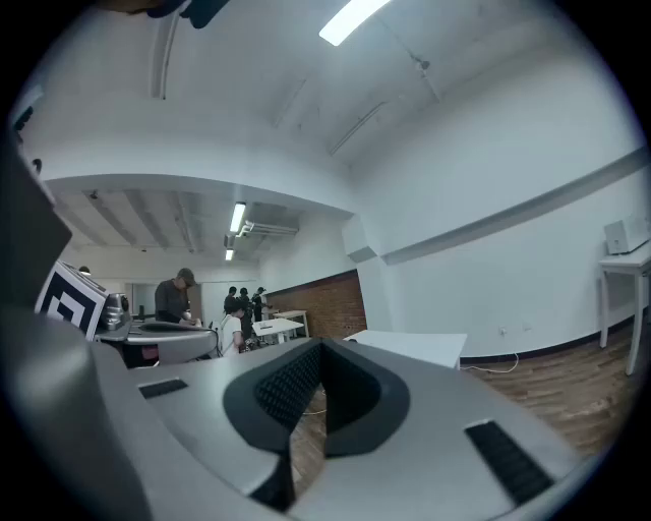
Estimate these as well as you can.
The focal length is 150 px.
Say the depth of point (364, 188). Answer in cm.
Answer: 199cm
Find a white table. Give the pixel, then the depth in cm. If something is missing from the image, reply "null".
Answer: (407, 347), 72cm
